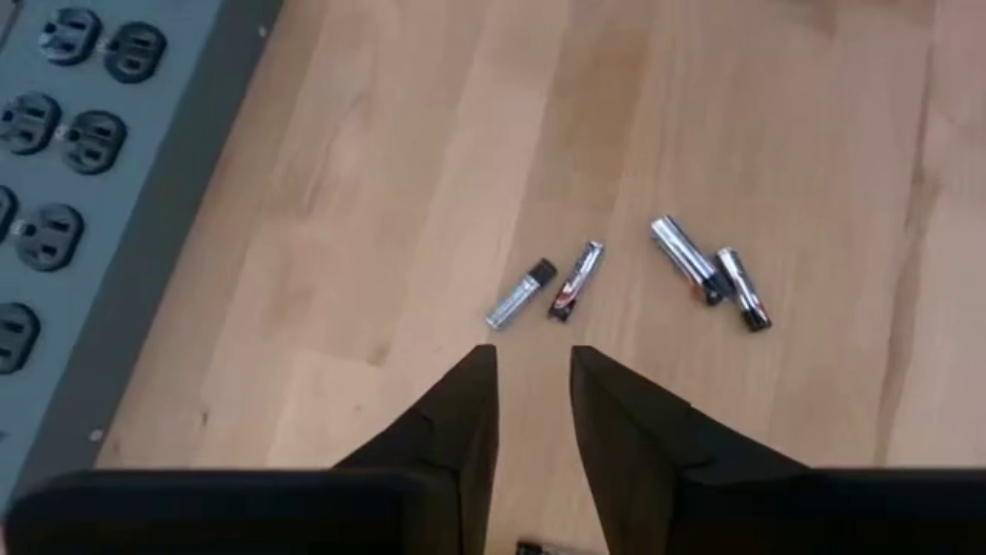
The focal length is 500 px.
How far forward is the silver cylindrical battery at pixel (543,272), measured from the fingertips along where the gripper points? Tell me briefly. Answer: That'd be 14cm.
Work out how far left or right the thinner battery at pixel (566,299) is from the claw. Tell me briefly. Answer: My estimate is 2cm to the right.
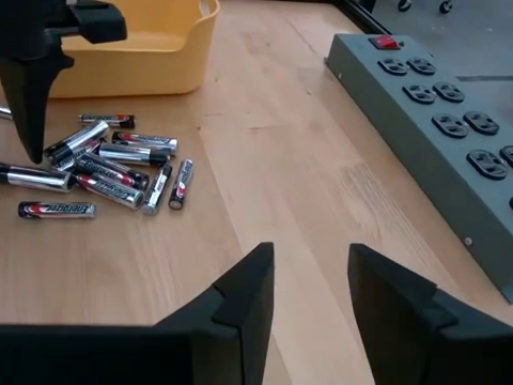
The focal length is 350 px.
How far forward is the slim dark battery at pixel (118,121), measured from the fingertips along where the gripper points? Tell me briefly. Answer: That'd be 19cm.
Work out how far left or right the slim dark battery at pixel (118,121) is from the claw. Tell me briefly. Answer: My estimate is 14cm to the left.
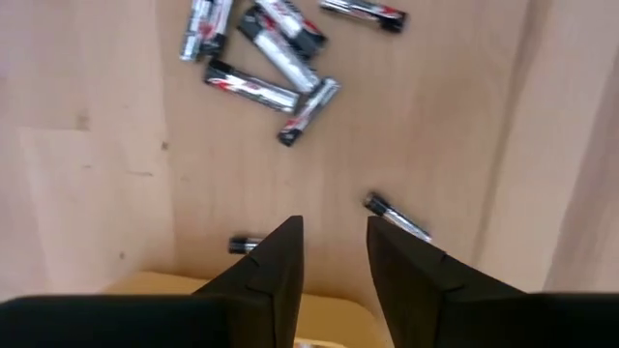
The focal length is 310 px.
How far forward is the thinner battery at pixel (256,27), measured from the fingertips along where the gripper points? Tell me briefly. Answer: That'd be 7cm.
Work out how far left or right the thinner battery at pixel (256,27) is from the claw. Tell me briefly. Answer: My estimate is 4cm to the left.
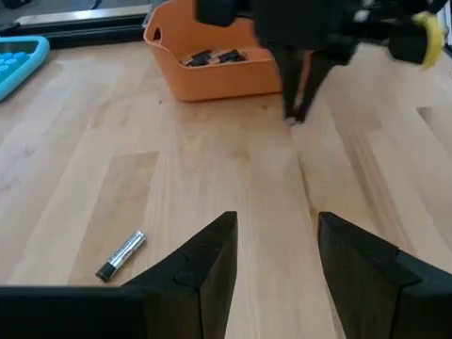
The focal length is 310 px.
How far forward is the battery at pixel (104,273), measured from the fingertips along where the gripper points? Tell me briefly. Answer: That'd be 8cm.
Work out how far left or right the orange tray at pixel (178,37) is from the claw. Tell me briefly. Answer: My estimate is 11cm to the left.
